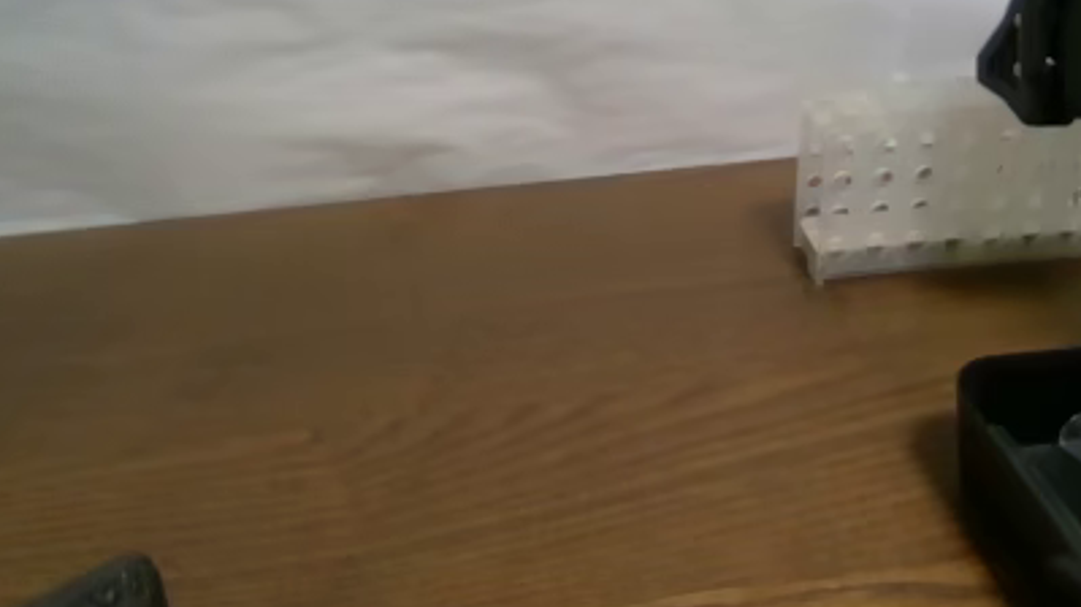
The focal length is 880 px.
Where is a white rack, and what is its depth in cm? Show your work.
Pixel: (941, 188)
Edges: (965, 82), (979, 260)
Apparent size = √((979 - 965)² + (260 - 82)²) = 179 px
Real size ≈ 9.8 cm
Depth = focal length · real size / apparent size = 880 · 9.8 / 179 = 48.2 cm
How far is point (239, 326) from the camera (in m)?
0.493
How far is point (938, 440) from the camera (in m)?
0.372
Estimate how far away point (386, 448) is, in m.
0.393
